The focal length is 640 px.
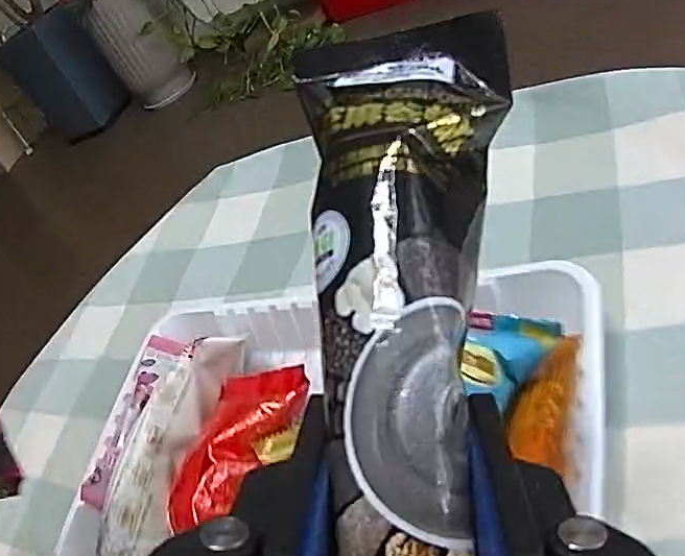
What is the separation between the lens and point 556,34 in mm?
1450

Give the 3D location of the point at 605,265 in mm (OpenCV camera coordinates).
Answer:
(138, -6, 318)

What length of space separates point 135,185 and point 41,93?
83.5cm

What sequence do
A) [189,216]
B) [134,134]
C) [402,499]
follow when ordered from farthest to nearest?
[134,134]
[189,216]
[402,499]

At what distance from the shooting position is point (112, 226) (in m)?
1.819

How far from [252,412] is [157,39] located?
2146 mm

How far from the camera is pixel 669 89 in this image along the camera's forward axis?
0.373m

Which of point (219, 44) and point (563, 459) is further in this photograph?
point (219, 44)

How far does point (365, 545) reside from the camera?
9.4cm

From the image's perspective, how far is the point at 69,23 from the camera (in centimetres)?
217.8

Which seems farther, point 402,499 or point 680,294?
point 680,294

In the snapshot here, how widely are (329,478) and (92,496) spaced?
0.936 feet

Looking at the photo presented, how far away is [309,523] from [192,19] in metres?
2.232

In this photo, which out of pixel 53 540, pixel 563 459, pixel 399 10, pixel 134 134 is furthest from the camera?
pixel 134 134

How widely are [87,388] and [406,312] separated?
411 millimetres

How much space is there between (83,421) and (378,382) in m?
0.388

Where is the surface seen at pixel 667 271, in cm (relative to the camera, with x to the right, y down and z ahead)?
(16.4, -0.2, 29.5)

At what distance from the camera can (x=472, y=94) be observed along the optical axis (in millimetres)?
117

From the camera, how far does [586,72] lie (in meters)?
1.290

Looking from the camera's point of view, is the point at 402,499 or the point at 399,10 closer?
the point at 402,499

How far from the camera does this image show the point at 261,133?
1767mm

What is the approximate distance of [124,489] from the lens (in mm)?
303

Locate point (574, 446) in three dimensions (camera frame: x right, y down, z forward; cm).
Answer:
(8.9, 6.7, 23.1)
